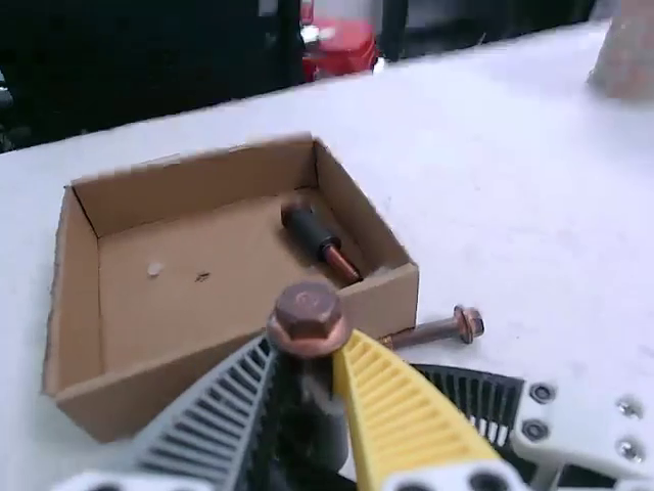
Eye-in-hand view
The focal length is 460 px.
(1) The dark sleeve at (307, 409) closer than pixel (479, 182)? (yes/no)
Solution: Yes.
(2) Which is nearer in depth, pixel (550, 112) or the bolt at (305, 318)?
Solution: The bolt at (305, 318), it seems.
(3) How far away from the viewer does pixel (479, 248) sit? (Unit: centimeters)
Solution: 25.9 centimeters.
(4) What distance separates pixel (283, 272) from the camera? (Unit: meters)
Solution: Close to 0.269 meters.
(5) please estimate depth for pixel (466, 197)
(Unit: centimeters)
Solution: Around 28.9 centimeters.
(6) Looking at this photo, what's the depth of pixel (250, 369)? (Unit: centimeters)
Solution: Around 10.4 centimeters.
